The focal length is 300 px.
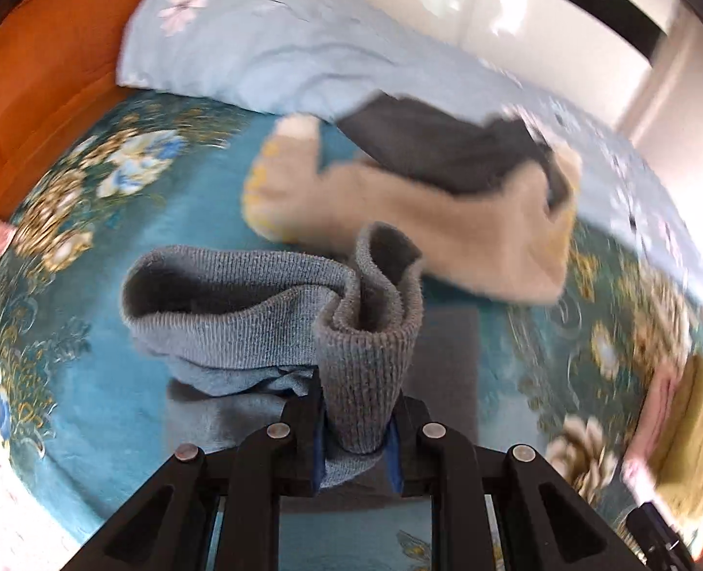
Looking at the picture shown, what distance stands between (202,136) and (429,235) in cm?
45.5

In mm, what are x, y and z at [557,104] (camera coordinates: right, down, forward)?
(715, -641, 710)

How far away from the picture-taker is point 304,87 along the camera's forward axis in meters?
0.457

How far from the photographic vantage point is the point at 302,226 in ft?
0.994

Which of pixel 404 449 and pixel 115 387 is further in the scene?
pixel 115 387

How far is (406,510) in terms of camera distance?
0.682 ft

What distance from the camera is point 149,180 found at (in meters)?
0.390

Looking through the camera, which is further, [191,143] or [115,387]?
[191,143]

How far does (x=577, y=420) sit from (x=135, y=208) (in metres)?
0.660

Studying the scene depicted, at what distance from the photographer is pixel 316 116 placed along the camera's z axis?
1.543 feet

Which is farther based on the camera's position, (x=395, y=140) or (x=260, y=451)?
(x=395, y=140)

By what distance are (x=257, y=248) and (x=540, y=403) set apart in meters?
0.365

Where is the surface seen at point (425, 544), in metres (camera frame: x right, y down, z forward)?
(0.067, 0.229, 0.185)

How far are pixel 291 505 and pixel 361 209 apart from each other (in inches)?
11.06

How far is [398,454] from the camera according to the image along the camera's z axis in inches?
2.83

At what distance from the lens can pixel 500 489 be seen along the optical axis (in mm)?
60

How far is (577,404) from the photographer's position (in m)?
0.253
